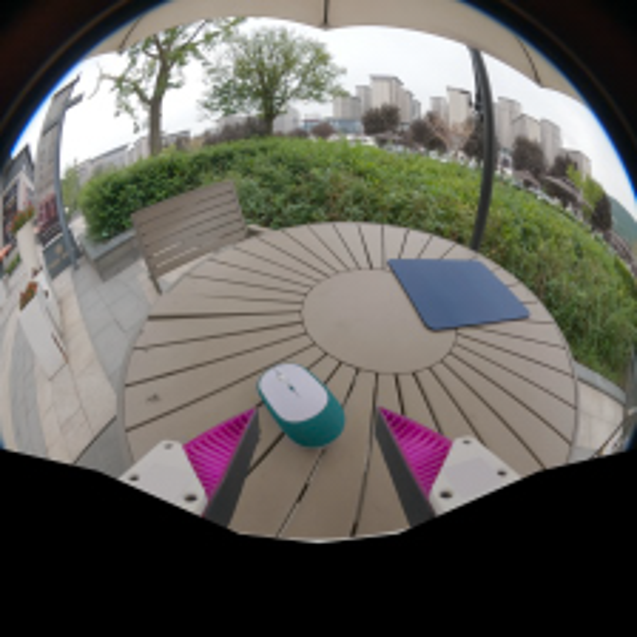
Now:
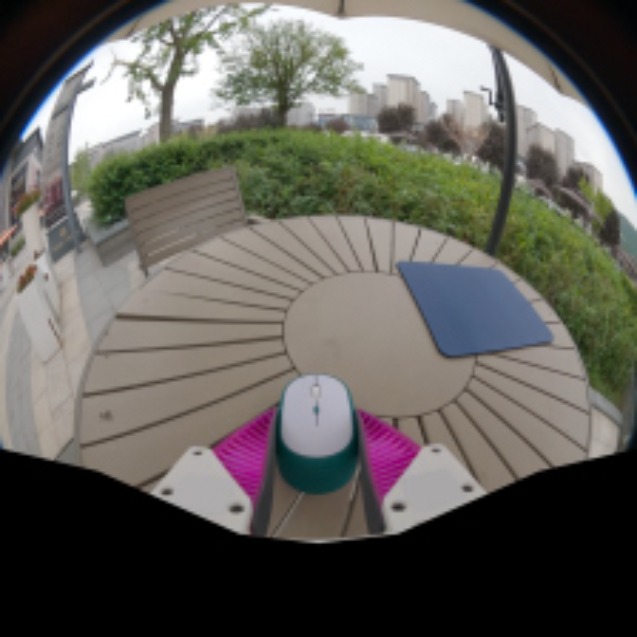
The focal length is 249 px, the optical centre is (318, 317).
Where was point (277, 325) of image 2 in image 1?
[295, 314]
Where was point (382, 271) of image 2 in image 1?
[376, 268]
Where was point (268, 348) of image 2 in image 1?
[291, 331]
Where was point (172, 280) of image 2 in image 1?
[194, 284]
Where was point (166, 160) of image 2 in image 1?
[158, 174]
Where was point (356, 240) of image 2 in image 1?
[352, 243]
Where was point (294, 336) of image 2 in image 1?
[311, 321]
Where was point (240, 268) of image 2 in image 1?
[255, 272]
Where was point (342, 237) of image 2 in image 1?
[340, 242]
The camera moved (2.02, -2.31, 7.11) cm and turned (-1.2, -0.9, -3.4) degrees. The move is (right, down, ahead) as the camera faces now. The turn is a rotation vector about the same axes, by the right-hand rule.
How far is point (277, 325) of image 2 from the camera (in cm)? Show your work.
In image 1: (295, 314)
Lens distortion: small
With the camera's turn undone = (295, 314) rotated by (1.2, 0.9, 3.4) degrees = (299, 308)
Parallax in x = 299 − 277 = 22 px
Pixels from centre = 299 − 318 = -19 px
Depth = (focal length × move right − pixels from centre × move ahead) ÷ parallax = (249 × 2.02 − (-19) × 7.11) ÷ 22 = (502.98 − (-135.09)) ÷ 22 = 638.07 ÷ 22 = 29.0 cm
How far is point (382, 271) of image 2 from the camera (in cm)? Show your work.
In image 1: (376, 268)
Lens distortion: small
With the camera's turn undone = (376, 268) rotated by (1.2, 0.9, 3.4) degrees = (383, 266)
Parallax in y = 266 − 271 = -5 px, too small to triangulate
Estimated depth ≈ 38.7 cm
